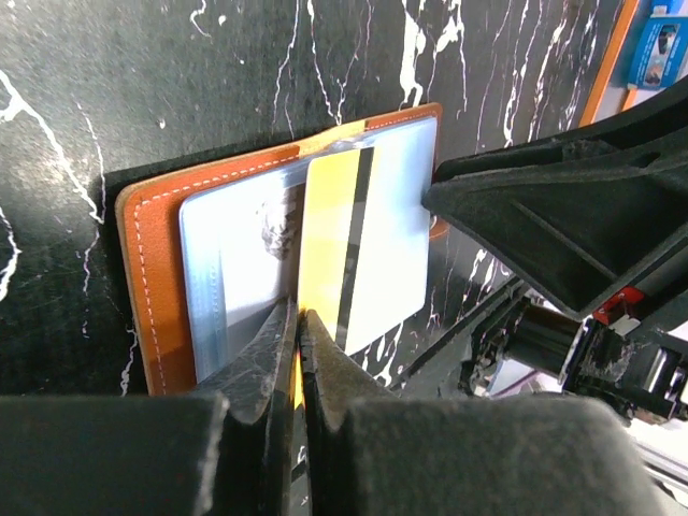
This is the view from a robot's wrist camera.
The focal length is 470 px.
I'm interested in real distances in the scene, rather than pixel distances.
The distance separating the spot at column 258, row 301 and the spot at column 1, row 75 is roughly 9 cm.
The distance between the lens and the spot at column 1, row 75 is 8 cm.
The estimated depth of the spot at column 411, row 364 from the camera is 31 cm.
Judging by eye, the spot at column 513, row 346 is 48 cm from the camera.
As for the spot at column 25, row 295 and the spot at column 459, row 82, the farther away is the spot at column 459, row 82.
